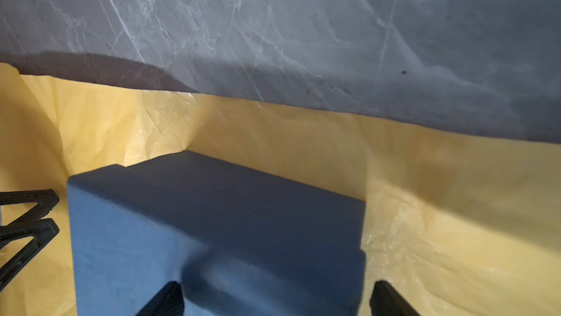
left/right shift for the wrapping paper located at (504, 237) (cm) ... right: 10.7
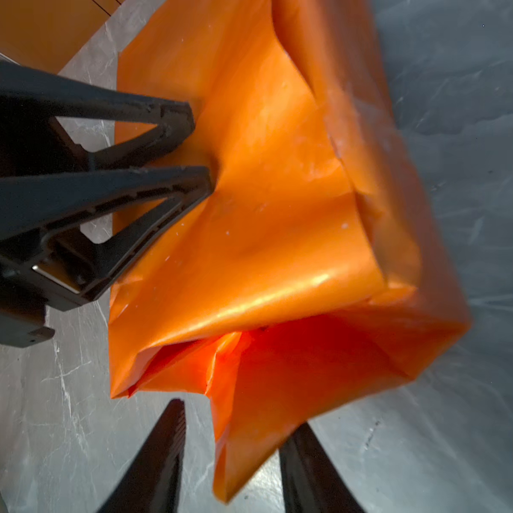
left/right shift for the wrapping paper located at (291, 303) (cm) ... right: 1.7
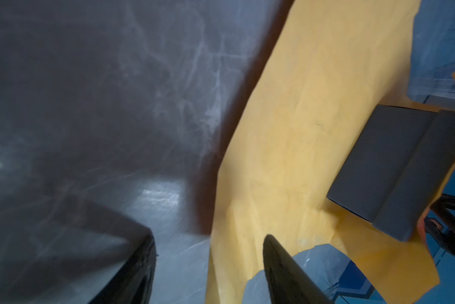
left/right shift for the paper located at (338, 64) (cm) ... right: 9.2
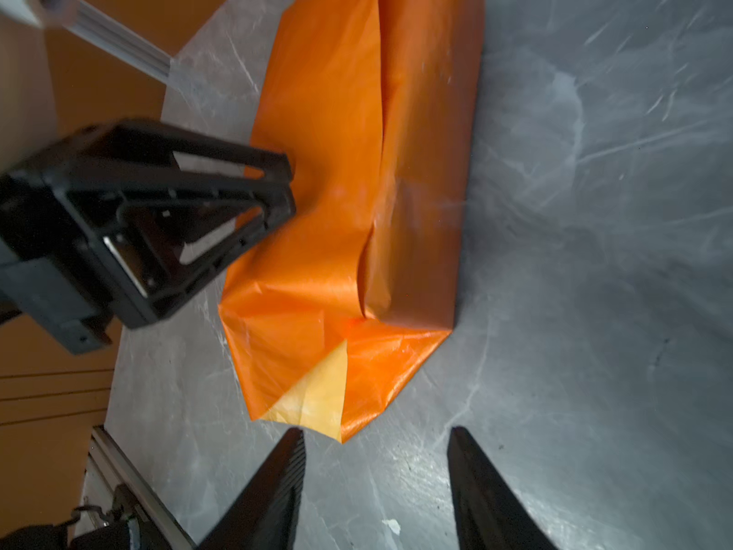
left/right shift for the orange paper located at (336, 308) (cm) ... left: 1.9
